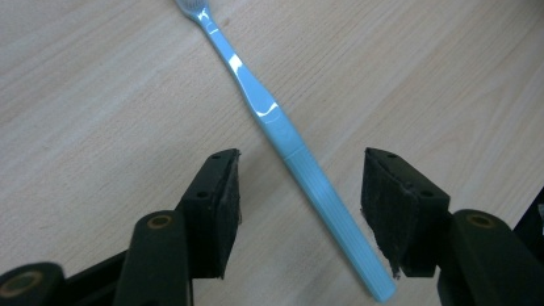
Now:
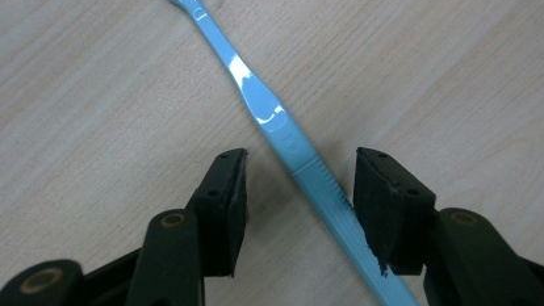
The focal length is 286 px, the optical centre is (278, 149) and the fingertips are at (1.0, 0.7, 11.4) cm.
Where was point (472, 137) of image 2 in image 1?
[417, 136]
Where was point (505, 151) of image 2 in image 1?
[440, 148]
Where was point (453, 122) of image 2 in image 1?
[404, 124]
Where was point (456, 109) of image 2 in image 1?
[405, 114]
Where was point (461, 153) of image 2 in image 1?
[411, 148]
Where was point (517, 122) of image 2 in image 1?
[447, 126]
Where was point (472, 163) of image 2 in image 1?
[418, 157]
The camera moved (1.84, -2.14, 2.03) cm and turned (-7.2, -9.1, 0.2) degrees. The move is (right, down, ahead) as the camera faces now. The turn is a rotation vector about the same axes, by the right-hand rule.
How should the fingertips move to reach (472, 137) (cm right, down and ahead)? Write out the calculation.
Match in image 1: (417, 136)
Lens distortion: small
Corrected for the turn = (417, 136) rotated by (7.2, 9.1, -0.2) degrees = (481, 96)
Parallax in y = 96 − 137 = -41 px
Pixels from centre = 96 − 149 = -53 px
Depth = (focal length × move down − pixels from centre × move ahead) ÷ parallax = (286 × (-2.14) − (-53) × 2.03) ÷ (-41) = (-612.04 − (-107.59)) ÷ (-41) = -504.45 ÷ (-41) = 12.3 cm
Right of the camera = (x − centre x) × depth ÷ focal length = (472 − 278) × 12.3 ÷ 286 = 8.3 cm
Down from the camera = (y − centre y) × depth ÷ focal length = (137 − 149) × 12.3 ÷ 286 = -0.5 cm
From the fingertips = (right, down, depth) − fingertips = (8.3, -0.5, 12.3) − (1.0, 0.7, 11.4) = (7.3, -1.2, 0.9) cm
Would closing now pinch that exact spot? no
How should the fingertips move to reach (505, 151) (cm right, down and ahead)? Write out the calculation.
Match in image 1: (440, 148)
Lens distortion: small
Corrected for the turn = (440, 148) rotated by (7.2, 9.1, -0.2) degrees = (508, 109)
Parallax in y = 109 − 151 = -42 px
Pixels from centre = 109 − 149 = -40 px
Depth = (focal length × move down − pixels from centre × move ahead) ÷ parallax = (286 × (-2.14) − (-40) × 2.03) ÷ (-42) = (-612.04 − (-81.2)) ÷ (-42) = -530.84 ÷ (-42) = 12.6 cm
Right of the camera = (x − centre x) × depth ÷ focal length = (505 − 278) × 12.6 ÷ 286 = 10.0 cm
Down from the camera = (y − centre y) × depth ÷ focal length = (151 − 149) × 12.6 ÷ 286 = 0.1 cm
From the fingertips = (right, down, depth) − fingertips = (10.0, 0.1, 12.6) − (1.0, 0.7, 11.4) = (9.0, -0.6, 1.2) cm
Would closing now pinch that exact spot? no
